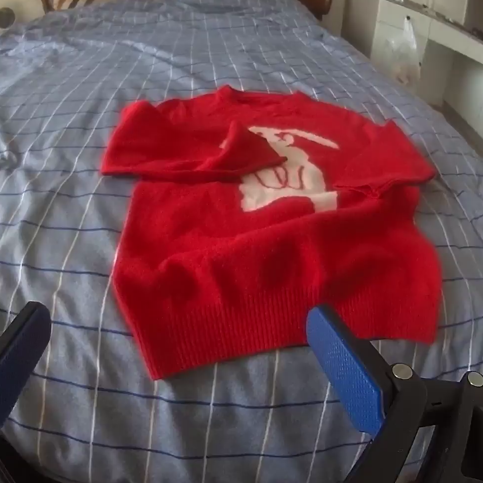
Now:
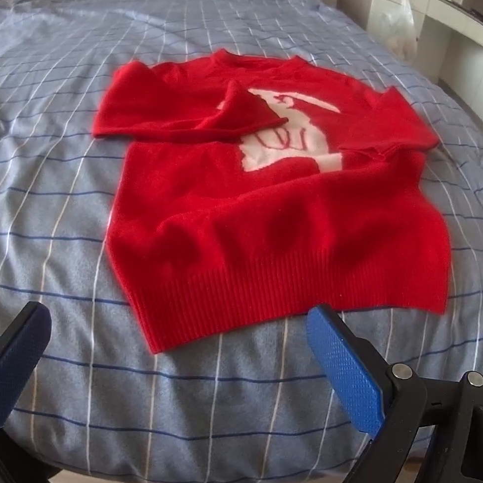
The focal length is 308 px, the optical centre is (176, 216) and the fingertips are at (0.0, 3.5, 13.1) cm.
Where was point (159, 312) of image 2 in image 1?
[160, 342]
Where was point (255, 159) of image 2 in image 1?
[253, 199]
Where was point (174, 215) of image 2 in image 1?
[174, 254]
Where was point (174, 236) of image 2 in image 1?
[174, 273]
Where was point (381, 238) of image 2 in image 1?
[372, 273]
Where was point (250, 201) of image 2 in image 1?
[246, 241]
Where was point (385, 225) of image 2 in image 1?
[376, 261]
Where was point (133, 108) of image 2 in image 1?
[140, 147]
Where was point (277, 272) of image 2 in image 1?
[269, 307]
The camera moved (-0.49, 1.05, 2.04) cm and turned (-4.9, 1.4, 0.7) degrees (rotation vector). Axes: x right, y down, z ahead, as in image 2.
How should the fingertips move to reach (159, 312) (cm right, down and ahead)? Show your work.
In image 1: (160, 342)
Lens distortion: small
Without the rotation = (160, 342) rotated by (4.9, -1.4, -0.7) degrees = (154, 313)
Disparity in x = 154 − 159 = -5 px, too small to triangulate
Depth ≈ 20.6 cm
Right of the camera ≈ -1.1 cm
Down from the camera ≈ 6.6 cm
From the fingertips = (right, down, depth) − fingertips = (-1.1, 6.6, 20.6) − (0.0, 3.5, 13.1) = (-1.1, 3.1, 7.5) cm
Would closing now pinch that exact spot? no
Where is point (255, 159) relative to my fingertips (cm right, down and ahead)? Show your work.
In image 1: (253, 199)
Lens distortion: too large to triangulate
Depth ≈ 28.9 cm
Right of the camera ≈ 7.7 cm
Down from the camera ≈ -5.5 cm
From the fingertips = (right, down, depth) − fingertips = (7.7, -5.5, 28.9) − (0.0, 3.5, 13.1) = (7.7, -9.0, 15.8) cm
Would closing now pinch that exact spot? no
